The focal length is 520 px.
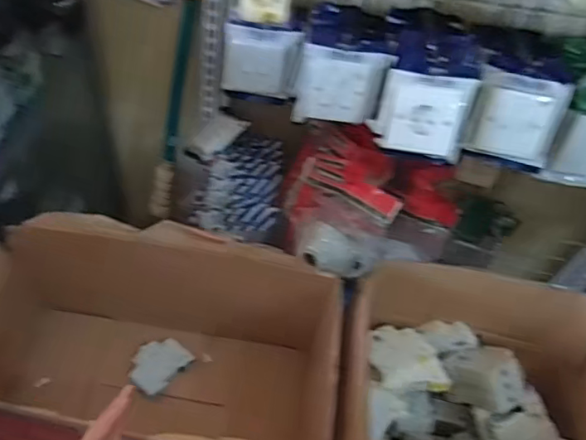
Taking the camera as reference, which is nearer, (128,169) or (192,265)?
(192,265)

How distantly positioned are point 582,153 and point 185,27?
68.7 centimetres

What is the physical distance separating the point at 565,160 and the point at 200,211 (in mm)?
585

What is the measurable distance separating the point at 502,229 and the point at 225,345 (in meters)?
0.711

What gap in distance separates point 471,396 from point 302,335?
216mm

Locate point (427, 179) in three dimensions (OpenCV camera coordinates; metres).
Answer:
(0.246, -0.073, 1.073)

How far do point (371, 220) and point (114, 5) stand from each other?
67.8cm

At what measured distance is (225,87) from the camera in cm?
90.5

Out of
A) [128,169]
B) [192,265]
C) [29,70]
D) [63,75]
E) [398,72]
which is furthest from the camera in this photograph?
[128,169]

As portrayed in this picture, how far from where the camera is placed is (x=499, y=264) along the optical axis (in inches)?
56.19

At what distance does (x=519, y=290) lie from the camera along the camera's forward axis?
2.203 feet

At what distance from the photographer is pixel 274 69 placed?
857mm

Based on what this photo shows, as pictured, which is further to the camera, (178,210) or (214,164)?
(178,210)

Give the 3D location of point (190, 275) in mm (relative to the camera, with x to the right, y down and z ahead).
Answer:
(-136, 72, 654)

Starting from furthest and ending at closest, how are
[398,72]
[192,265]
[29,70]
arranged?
[29,70] > [398,72] > [192,265]

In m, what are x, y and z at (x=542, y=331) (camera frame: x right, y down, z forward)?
(0.301, 0.143, 0.697)

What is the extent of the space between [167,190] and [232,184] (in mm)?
227

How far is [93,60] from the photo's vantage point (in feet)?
3.586

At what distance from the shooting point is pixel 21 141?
1.016 metres

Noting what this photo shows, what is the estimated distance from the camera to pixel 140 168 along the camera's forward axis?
4.321 feet

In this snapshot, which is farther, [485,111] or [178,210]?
[178,210]

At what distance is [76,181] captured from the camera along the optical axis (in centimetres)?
119.3

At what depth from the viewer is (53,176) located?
1132 millimetres
